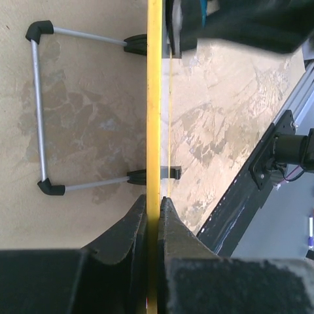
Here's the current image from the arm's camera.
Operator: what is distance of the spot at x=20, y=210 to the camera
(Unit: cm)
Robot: 23.9 centimeters
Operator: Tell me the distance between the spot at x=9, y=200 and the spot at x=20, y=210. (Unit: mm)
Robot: 14 millimeters
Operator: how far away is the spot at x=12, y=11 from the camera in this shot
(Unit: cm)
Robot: 21.6 centimeters
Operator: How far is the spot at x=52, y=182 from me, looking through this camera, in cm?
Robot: 25.4 centimeters
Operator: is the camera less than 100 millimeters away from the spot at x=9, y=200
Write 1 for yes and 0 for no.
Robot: 0
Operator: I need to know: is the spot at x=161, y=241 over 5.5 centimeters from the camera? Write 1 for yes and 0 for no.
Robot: 1
